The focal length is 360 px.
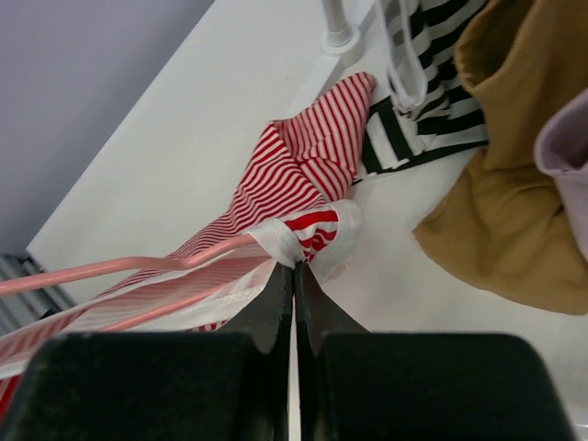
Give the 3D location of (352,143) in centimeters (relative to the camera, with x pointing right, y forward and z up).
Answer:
(6.0, 39.6, 8.9)

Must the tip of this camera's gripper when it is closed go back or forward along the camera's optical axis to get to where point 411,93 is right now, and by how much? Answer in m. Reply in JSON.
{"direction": "forward", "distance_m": 0.087}

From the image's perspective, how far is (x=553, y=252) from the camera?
0.306m

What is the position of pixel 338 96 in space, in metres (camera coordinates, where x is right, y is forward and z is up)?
(0.047, 0.417, 0.149)

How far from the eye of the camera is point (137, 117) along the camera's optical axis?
60.0cm

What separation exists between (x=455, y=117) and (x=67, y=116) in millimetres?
580

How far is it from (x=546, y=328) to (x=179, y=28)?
72.0 cm

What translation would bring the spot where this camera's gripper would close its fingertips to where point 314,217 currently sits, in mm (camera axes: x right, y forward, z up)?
(9, 8, 23)

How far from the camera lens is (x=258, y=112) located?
1.683 feet

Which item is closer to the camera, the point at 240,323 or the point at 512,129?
the point at 240,323

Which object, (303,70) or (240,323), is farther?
(303,70)

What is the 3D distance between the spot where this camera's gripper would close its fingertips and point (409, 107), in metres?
0.159

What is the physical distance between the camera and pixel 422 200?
1.277 ft

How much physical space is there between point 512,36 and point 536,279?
7.98 inches

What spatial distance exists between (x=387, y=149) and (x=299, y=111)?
12.8cm

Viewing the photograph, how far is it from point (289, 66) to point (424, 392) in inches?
21.77

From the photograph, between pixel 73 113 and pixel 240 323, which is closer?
pixel 240 323

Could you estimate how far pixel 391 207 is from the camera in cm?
39.8

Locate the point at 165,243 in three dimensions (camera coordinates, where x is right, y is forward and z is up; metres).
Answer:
(-0.177, 0.482, -0.026)

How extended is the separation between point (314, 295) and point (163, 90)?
0.602 metres

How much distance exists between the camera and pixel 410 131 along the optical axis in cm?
40.9

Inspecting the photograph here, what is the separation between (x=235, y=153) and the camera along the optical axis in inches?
19.62

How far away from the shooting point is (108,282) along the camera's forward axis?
19.21 inches

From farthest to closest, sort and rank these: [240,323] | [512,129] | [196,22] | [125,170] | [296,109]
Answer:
[196,22] → [125,170] → [296,109] → [512,129] → [240,323]

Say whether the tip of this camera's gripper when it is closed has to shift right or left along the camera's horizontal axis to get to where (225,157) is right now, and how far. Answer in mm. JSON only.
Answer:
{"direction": "left", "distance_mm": 99}

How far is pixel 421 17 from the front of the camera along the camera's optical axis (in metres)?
0.230

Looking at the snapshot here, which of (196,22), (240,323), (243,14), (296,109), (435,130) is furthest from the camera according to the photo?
(196,22)
